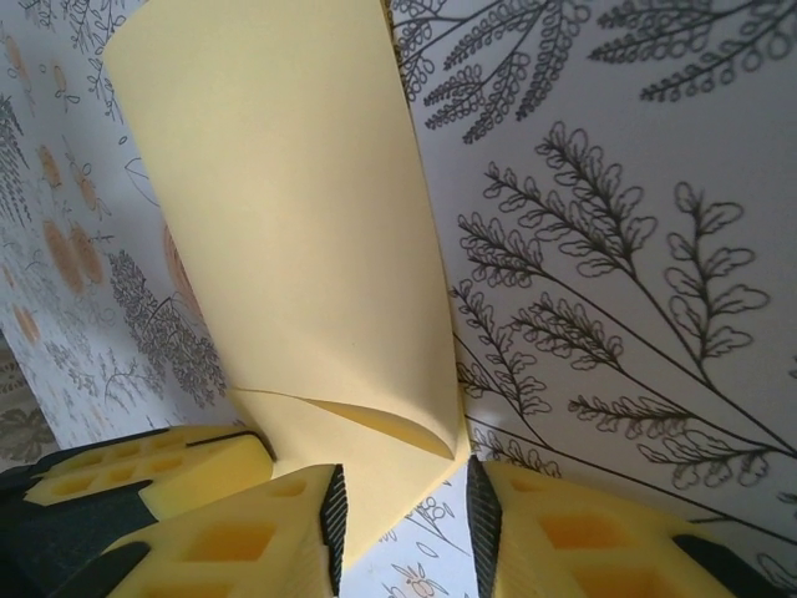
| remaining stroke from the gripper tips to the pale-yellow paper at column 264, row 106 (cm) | 3.5 |
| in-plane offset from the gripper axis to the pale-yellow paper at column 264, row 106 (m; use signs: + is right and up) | (-0.029, 0.066) |
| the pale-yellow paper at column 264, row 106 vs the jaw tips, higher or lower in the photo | higher |
